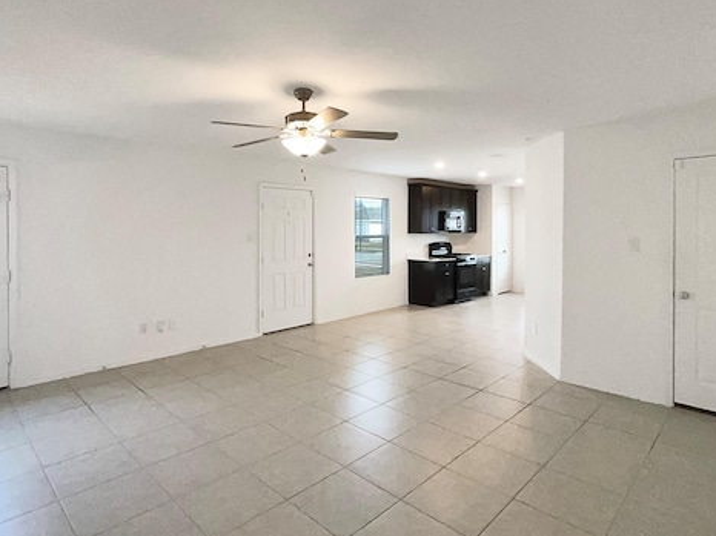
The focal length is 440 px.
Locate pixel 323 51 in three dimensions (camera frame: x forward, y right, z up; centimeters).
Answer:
(258, -20, 122)

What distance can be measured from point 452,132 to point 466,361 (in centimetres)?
249

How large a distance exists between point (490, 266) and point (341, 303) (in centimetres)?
406

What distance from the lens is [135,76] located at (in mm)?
2927

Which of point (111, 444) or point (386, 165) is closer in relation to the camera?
point (111, 444)

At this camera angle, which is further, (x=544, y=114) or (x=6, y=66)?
(x=544, y=114)

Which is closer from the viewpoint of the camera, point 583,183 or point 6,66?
point 6,66

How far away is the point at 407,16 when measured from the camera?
2198 mm

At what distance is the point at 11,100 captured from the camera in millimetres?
3383

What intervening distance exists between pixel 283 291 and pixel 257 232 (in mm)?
955

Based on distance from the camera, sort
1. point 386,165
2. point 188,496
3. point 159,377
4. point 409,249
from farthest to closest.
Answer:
point 409,249, point 386,165, point 159,377, point 188,496

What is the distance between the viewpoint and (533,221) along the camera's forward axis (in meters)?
5.13

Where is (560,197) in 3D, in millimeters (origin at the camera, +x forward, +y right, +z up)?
(4442, 1973, 675)

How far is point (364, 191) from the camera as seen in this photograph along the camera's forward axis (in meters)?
7.64

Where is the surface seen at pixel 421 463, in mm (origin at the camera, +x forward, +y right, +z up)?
(2748, 406, -1263)

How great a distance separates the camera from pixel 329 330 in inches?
257

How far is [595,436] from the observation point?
10.3 feet

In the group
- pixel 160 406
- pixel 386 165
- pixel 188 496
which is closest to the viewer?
pixel 188 496

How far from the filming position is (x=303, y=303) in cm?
673

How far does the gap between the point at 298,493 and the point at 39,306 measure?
11.4ft

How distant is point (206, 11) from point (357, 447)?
2.68 m

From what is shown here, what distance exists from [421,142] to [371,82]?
2.11 meters

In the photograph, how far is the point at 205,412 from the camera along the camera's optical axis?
3525 mm
